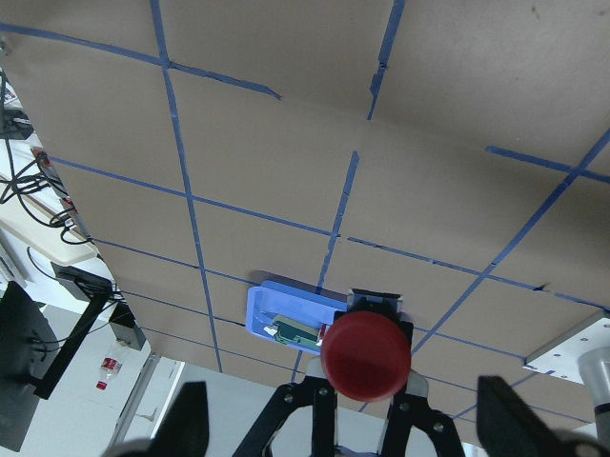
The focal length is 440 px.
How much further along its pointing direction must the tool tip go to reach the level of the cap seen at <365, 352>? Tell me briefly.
1.5 inches ahead.
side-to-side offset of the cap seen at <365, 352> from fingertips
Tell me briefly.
Maybe 0.6 inches to the right.
